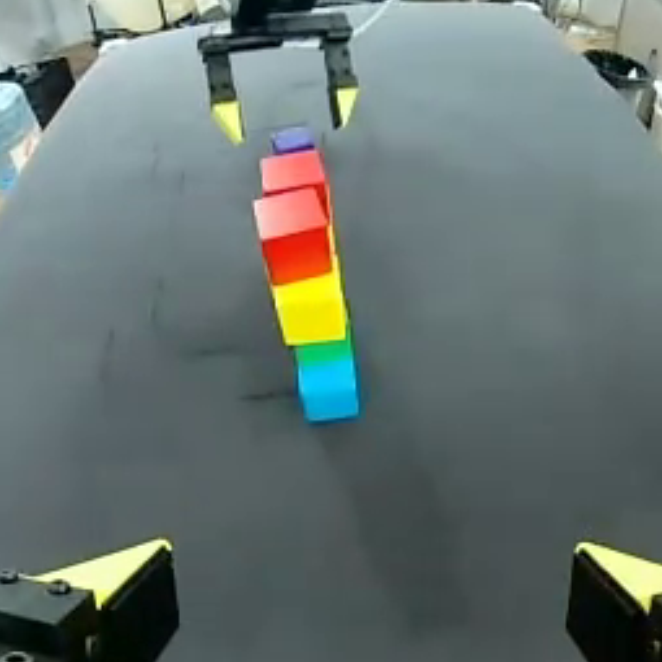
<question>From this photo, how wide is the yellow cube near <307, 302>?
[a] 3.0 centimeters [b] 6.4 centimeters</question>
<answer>a</answer>
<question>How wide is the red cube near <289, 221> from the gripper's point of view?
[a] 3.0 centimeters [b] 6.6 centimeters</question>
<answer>a</answer>
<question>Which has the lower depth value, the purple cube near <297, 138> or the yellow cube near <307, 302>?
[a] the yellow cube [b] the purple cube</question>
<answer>a</answer>
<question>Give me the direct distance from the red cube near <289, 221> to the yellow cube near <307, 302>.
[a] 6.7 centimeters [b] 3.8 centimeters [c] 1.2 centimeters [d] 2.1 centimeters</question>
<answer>b</answer>
